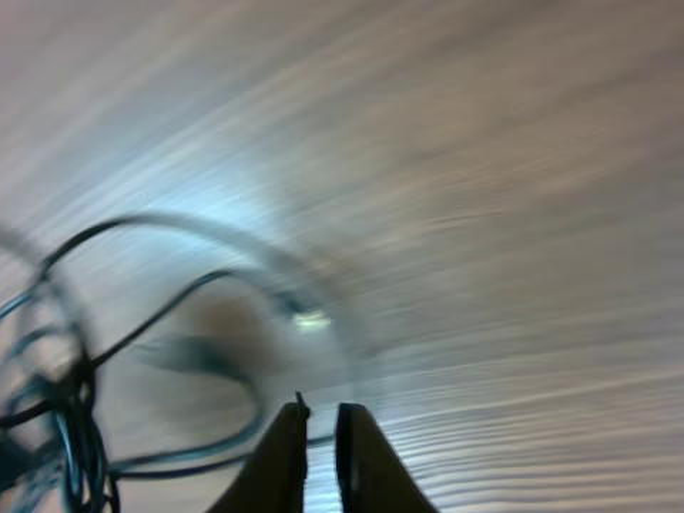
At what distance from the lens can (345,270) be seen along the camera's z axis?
1.114 feet

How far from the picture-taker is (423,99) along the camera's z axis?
0.300m

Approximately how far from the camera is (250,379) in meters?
0.388

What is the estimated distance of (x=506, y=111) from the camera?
0.283m

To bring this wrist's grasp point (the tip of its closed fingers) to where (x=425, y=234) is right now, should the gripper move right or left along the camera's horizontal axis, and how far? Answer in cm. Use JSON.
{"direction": "right", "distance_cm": 5.9}

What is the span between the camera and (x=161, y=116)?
38.0 cm

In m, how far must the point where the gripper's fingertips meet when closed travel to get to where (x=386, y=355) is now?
0.248

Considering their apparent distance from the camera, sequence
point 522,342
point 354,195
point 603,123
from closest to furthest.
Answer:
1. point 603,123
2. point 522,342
3. point 354,195

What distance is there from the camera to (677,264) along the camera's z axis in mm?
263

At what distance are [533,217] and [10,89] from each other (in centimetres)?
49.6

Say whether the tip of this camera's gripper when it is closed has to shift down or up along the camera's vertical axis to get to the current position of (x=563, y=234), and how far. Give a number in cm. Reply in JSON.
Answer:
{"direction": "up", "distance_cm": 4.8}

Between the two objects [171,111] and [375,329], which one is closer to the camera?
[375,329]

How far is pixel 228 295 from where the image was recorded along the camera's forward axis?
383mm

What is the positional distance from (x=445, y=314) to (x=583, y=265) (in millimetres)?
89

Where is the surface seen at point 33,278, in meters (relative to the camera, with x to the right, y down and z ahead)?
(-0.328, 0.024, 0.477)

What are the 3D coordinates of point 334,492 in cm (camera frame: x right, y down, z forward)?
(-0.7, 19.2, 37.4)

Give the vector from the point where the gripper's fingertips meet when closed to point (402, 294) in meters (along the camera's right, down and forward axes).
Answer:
(0.046, -0.008, 0.231)

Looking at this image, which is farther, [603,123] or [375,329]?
[375,329]

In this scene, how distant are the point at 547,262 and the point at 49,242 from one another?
1.505 ft

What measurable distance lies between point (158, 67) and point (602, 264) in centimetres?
35.8

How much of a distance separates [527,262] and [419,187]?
3.29 inches

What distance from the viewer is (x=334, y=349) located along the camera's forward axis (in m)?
0.354

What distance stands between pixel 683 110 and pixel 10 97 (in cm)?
55.7

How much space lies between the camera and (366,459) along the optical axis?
6.8 centimetres

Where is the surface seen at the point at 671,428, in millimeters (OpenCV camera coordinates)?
(194, 101, 277)

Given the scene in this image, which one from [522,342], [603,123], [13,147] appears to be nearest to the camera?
[603,123]

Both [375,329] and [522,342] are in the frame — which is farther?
[375,329]
